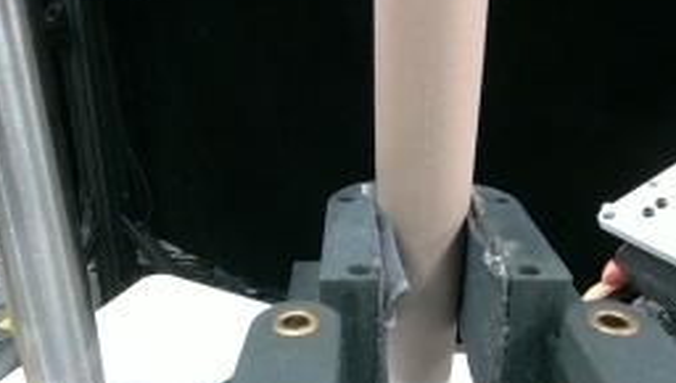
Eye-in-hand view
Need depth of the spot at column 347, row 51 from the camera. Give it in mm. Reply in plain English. The spot at column 347, row 51 sits about 1143 millimetres away.
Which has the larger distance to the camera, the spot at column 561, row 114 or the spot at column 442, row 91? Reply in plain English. The spot at column 561, row 114 is further away.
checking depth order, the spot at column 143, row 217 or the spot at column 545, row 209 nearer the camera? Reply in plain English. The spot at column 545, row 209.
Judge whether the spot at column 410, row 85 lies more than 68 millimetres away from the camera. Yes
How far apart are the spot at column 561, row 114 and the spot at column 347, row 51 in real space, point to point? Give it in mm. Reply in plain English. Best guess: 431 millimetres.
